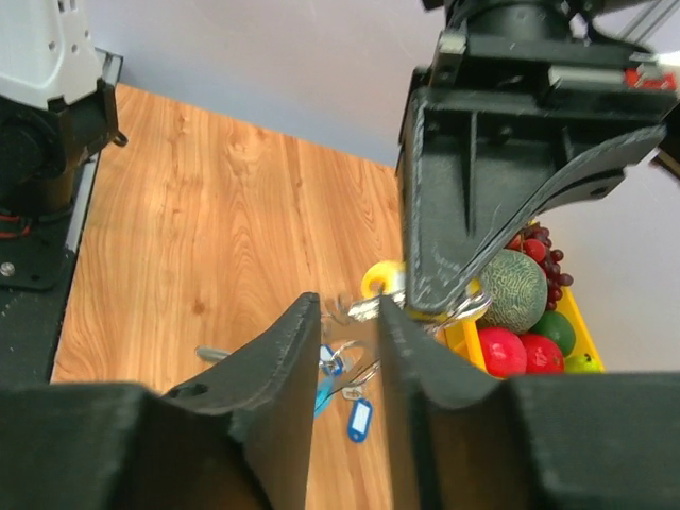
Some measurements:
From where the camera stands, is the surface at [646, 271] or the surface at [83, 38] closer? The surface at [83, 38].
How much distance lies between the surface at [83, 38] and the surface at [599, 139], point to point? About 34.9 centimeters.
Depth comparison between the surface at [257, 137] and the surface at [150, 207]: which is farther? The surface at [257, 137].
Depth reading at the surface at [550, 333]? About 64.9 centimeters.
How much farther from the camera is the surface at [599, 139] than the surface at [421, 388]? About 10.5 centimeters.
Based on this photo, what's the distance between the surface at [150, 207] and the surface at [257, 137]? About 23.7 centimeters.
